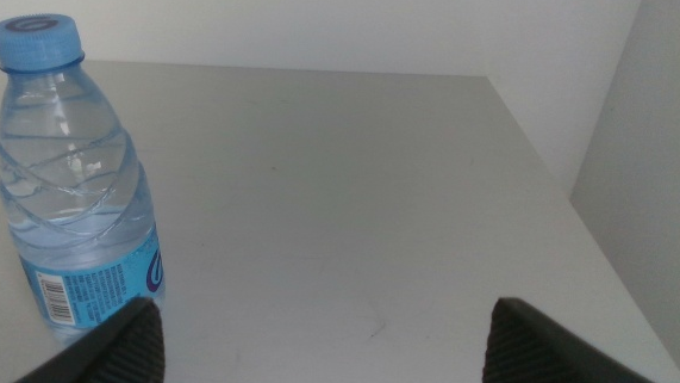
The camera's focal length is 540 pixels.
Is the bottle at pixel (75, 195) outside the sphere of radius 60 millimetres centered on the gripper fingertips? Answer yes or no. yes
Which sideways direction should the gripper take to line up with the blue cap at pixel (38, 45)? left
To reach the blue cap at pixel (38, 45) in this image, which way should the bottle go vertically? up
